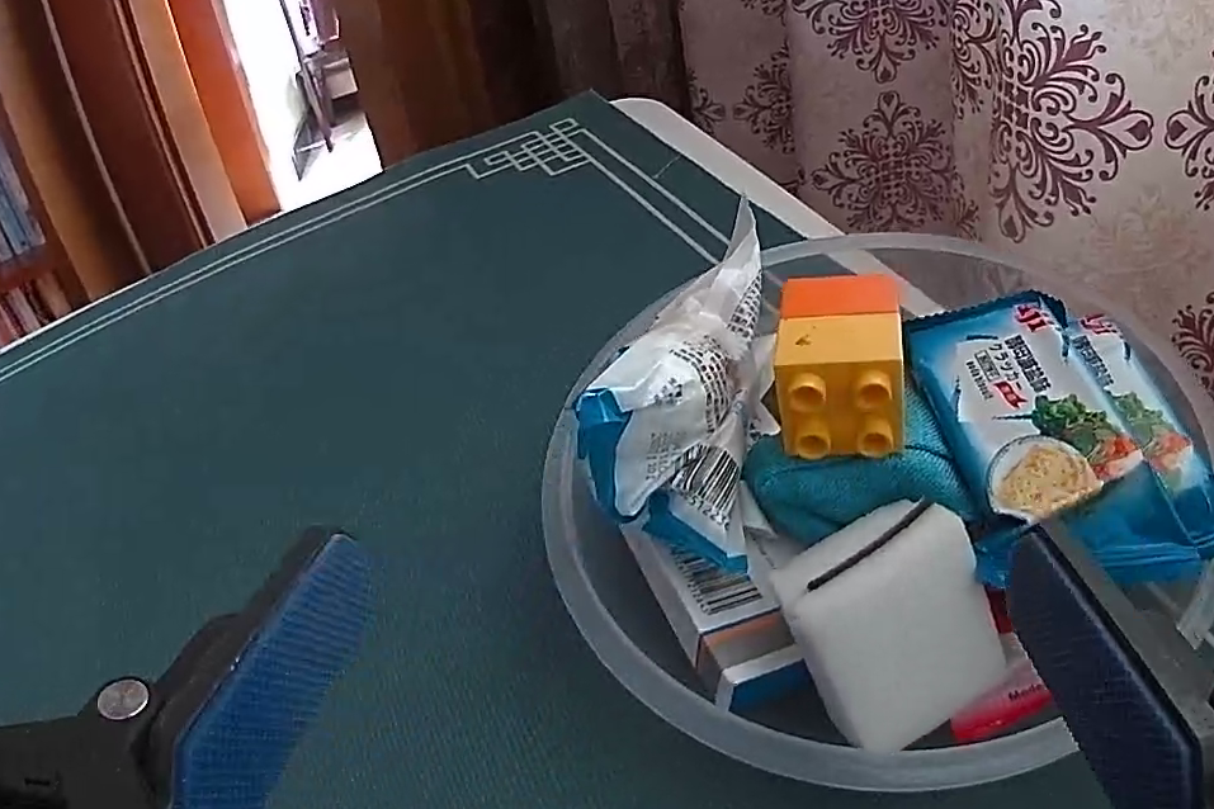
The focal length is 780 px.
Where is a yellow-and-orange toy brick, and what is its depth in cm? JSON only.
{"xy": [837, 379], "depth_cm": 18.6}
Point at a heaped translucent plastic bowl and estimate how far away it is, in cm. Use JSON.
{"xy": [1212, 427], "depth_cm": 21.9}
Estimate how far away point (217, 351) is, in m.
0.376
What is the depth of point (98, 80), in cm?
102.4
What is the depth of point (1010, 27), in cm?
33.7
